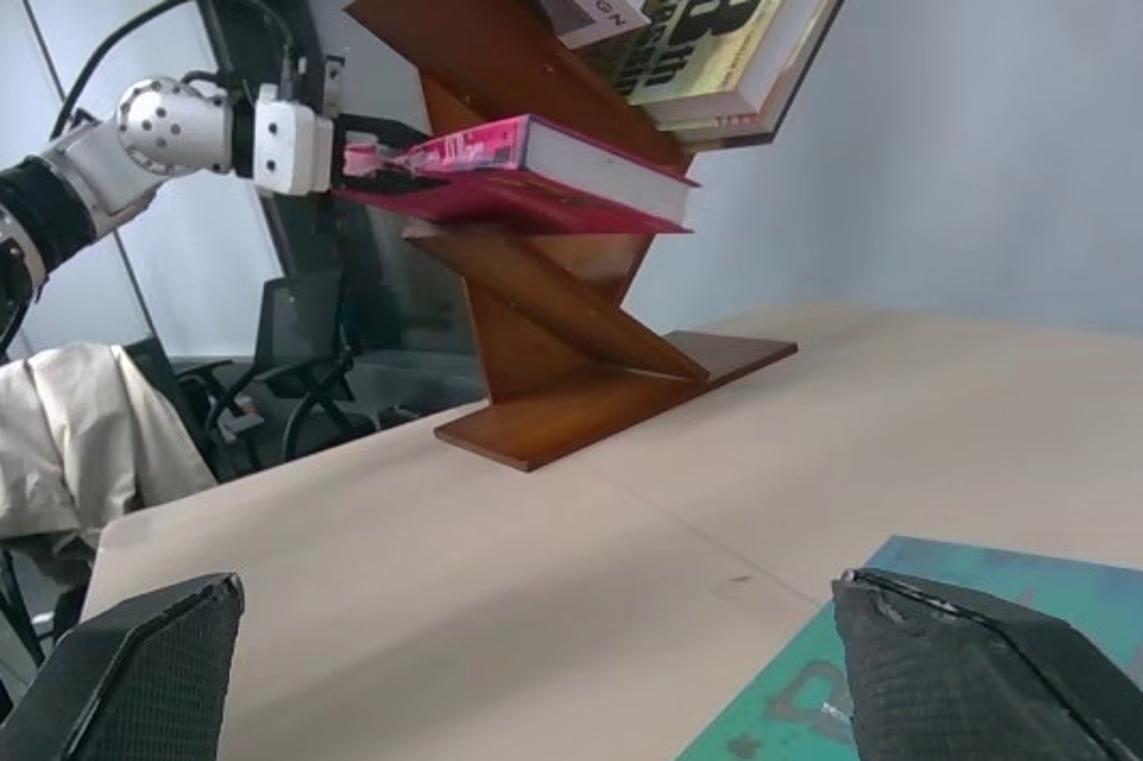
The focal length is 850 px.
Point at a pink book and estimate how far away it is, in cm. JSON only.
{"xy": [520, 174], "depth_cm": 49.4}
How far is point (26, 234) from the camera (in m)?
0.45
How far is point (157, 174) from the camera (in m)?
0.50
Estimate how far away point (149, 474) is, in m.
1.28
